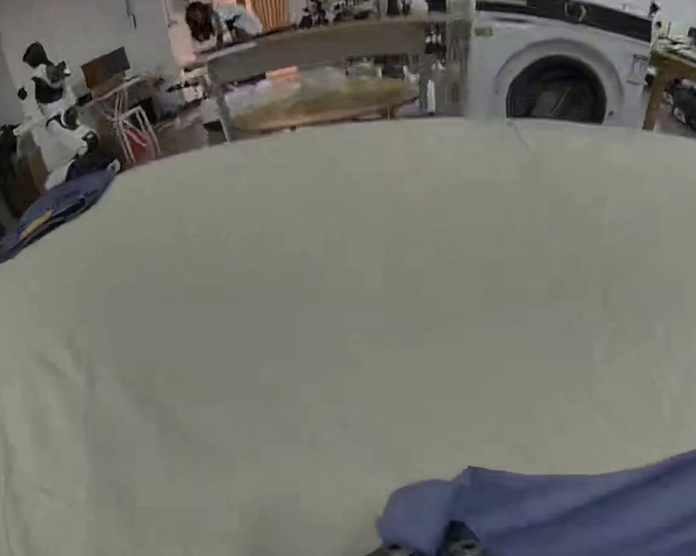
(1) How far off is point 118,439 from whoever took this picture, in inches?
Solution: 8.3 inches
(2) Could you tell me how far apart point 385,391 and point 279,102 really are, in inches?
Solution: 62.4 inches
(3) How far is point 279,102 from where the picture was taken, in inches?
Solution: 59.4 inches
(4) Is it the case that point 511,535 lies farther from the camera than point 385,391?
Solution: No
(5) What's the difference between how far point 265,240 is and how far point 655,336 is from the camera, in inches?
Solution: 6.1 inches
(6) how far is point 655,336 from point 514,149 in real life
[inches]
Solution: 13.8 inches
